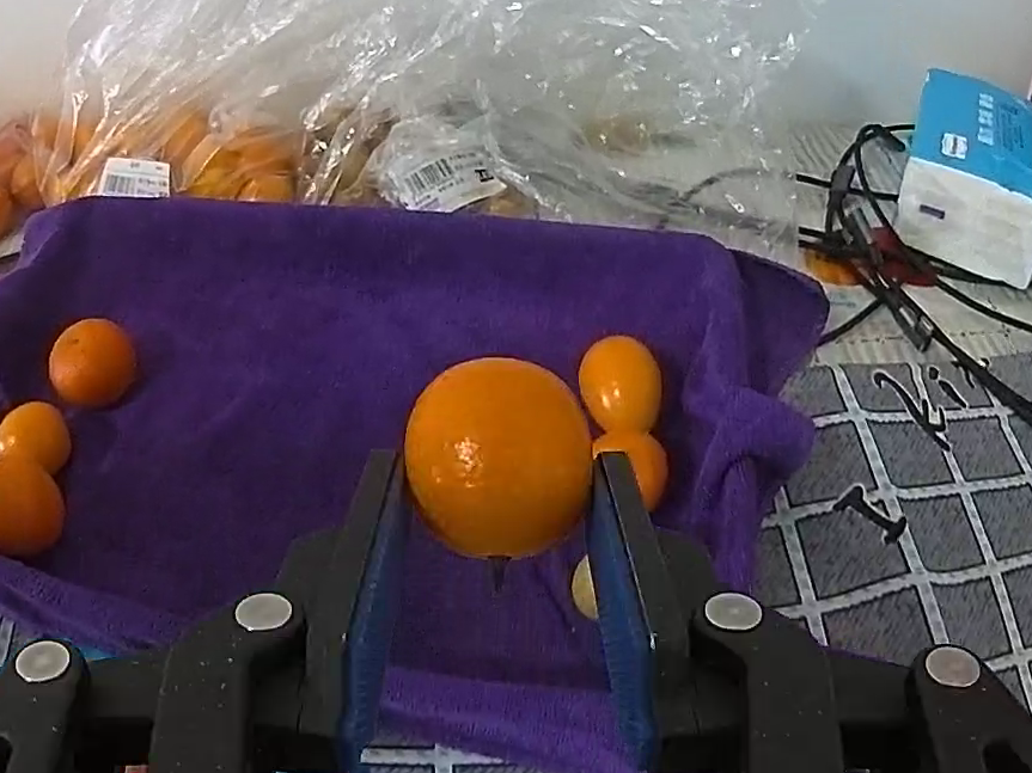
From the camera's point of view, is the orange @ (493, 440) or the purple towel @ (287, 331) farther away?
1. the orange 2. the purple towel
2. the purple towel
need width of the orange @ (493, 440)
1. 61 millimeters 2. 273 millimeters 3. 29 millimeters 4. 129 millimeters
3. 29 millimeters
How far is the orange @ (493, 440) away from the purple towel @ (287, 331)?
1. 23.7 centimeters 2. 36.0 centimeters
1. 23.7 centimeters
